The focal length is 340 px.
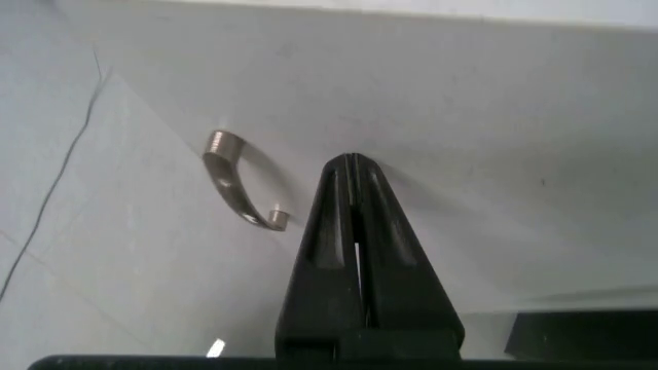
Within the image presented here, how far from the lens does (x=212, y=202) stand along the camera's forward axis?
0.943 meters

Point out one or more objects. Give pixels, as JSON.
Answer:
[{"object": "door", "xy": [495, 123]}, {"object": "handle", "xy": [240, 191]}]
